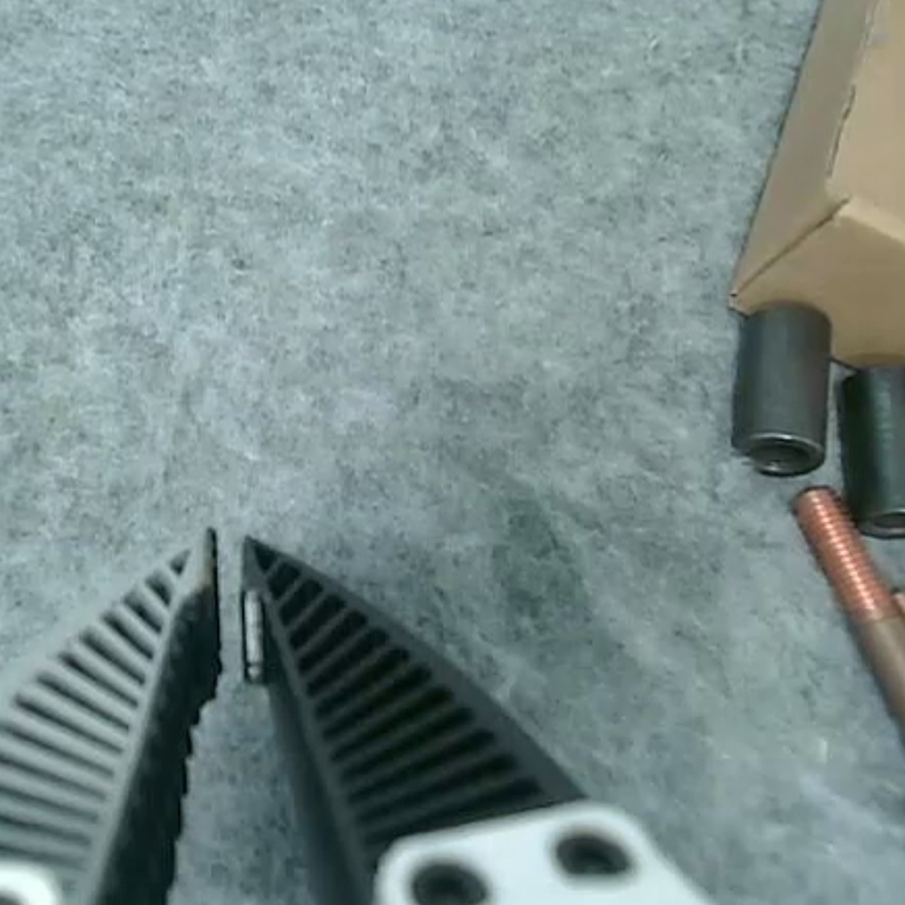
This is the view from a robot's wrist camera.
Q: Where along the depth axis is the sleeves, counting from the camera?
A: Its depth is about 19.3 centimeters.
Q: What is the true length of the sleeves, not its size in pixels?
A: It's 3.8 centimeters long.
